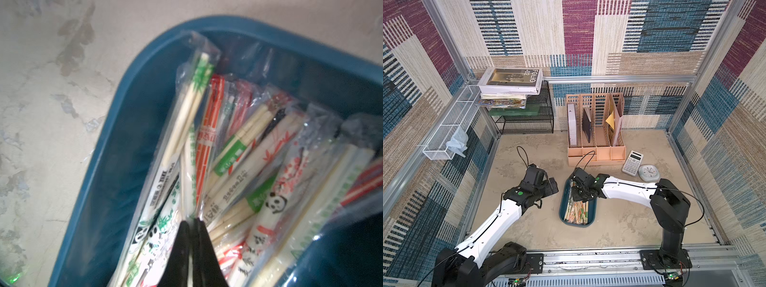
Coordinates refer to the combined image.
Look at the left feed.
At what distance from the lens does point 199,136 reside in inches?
4.35

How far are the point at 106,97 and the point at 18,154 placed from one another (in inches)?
5.89

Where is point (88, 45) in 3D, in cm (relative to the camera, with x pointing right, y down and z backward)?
(-10.4, -9.3, -16.2)

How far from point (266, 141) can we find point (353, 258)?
83 mm

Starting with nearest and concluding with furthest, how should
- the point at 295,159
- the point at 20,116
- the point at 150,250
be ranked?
the point at 295,159 < the point at 150,250 < the point at 20,116

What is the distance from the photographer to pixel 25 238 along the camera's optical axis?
21.0 centimetres

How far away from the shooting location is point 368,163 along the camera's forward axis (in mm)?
84

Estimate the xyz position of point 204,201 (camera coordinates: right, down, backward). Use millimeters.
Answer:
(9, 40, -120)

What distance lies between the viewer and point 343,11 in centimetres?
10.6

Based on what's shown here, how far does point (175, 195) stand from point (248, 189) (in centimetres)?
5.3

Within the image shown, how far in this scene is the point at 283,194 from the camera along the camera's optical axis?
9.3 cm

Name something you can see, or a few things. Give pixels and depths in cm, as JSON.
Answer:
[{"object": "paired disposable chopsticks", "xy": [238, 159], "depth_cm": 11.1}]

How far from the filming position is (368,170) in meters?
0.085

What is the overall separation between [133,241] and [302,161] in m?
0.129

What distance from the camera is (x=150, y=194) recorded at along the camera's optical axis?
11.1cm

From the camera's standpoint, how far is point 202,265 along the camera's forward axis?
6.5 cm

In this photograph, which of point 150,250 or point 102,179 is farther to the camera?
point 150,250

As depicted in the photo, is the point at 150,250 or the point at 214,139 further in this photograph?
the point at 150,250
